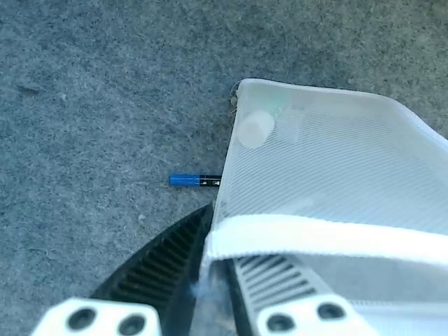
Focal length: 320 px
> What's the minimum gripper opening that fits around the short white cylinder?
My estimate is 2.5 centimetres.
